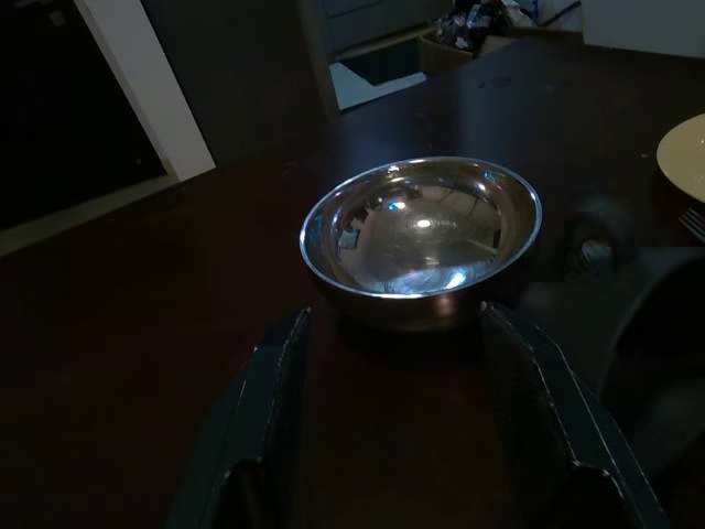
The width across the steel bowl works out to 15 centimetres.
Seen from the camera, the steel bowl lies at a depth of 34 centimetres.
